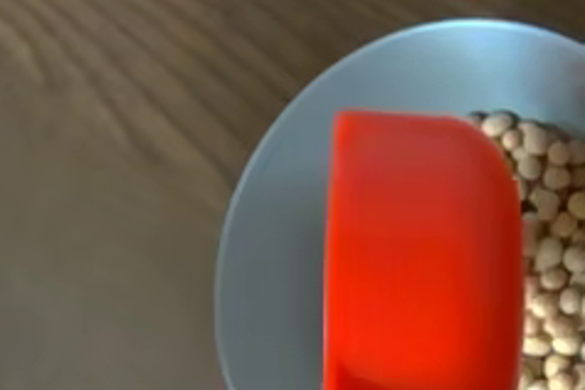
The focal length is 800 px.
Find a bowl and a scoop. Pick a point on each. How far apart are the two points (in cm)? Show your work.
Bowl: pixel (462, 65), depth ≈ 18.7 cm
Scoop: pixel (425, 270), depth ≈ 10.2 cm
Gap across the image ≈ 5.5 cm
Depth gap = 18.7 − 10.2 = 8.5 cm
Straight-line distance = √(gap across the image² + depth gap²) = √(5.5² + 8.5²) = 10.1 cm
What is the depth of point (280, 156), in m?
0.209
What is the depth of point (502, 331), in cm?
10.4
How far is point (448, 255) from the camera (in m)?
0.103
